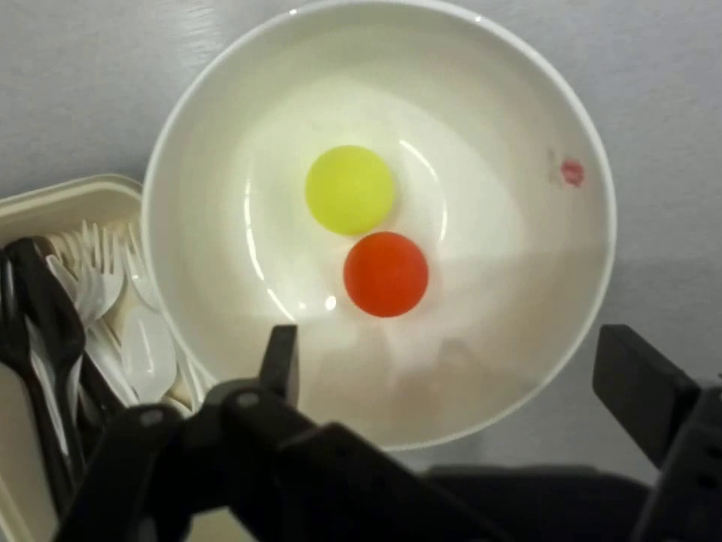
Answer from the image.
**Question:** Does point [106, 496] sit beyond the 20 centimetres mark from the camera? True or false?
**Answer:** false

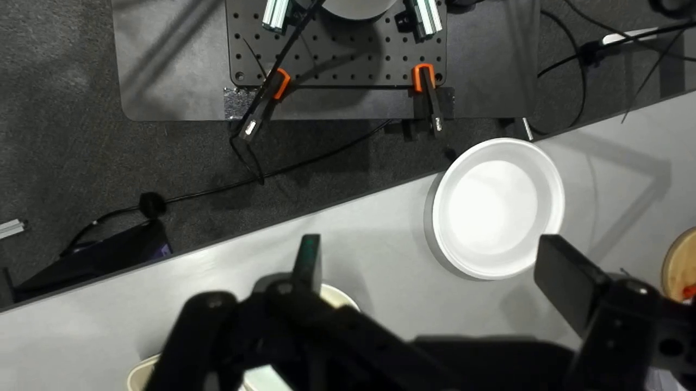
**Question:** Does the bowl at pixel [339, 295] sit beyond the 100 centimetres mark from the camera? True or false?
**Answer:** false

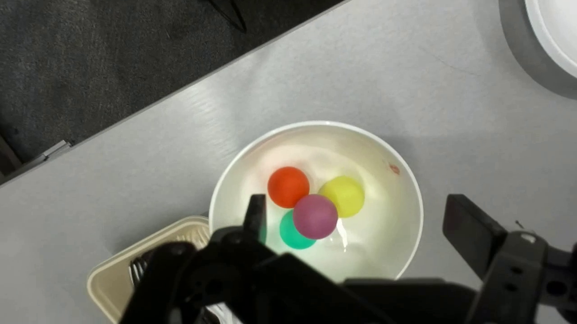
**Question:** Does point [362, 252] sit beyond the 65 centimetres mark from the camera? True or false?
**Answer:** false

